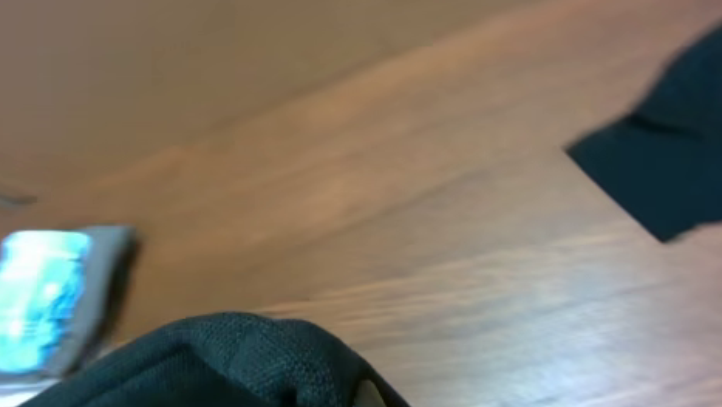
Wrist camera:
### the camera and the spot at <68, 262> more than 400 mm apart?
yes

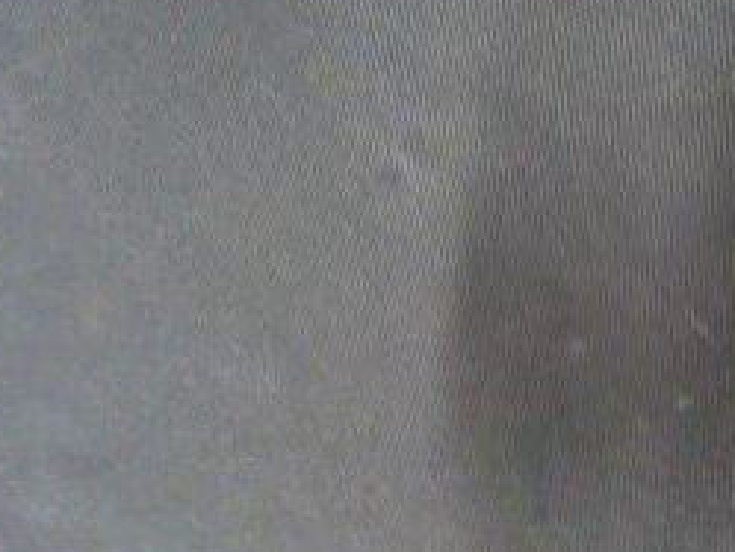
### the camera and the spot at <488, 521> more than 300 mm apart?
no

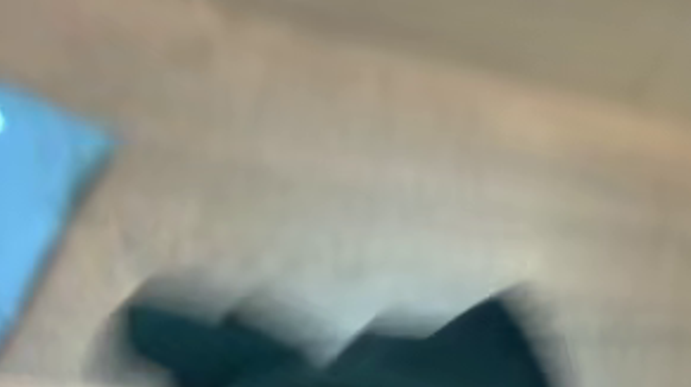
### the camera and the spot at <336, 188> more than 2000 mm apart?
no

